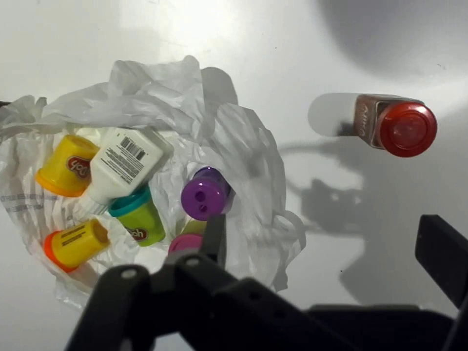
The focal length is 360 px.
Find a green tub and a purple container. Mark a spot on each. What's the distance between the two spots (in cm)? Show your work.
Green tub: pixel (149, 224), depth ≈ 40.0 cm
Purple container: pixel (203, 196), depth ≈ 36.5 cm
Offset in the image plane ≈ 7.3 cm
Depth offset = 40.0 - 36.5 = 3.5 cm
Distance = √(offset in the image plane² + depth offset²) = √(7.3² + 3.5²) = 8.1 cm
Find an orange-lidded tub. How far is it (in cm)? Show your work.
Location: (81, 243)
Edges: (66, 229), (88, 259)
Apparent span = √((88 - 66)² + (259 - 229)²) = 37 px
Real span ≈ 4.3 cm
Distance from the camera = focal length × real span / apparent span = 360 × 4.3 / 37 = 41.8 cm
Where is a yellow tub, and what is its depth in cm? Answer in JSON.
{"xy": [66, 163], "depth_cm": 37.9}
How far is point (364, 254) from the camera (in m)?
0.437
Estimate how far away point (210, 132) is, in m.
0.329
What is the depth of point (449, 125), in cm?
38.4
